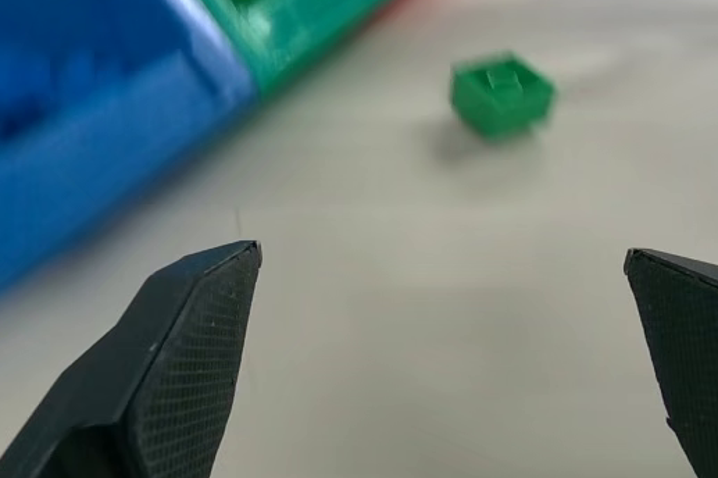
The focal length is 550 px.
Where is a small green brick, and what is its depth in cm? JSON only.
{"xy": [503, 97], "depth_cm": 22.2}
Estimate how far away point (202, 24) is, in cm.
19.4
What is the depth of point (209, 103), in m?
0.19
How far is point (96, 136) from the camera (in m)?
0.16
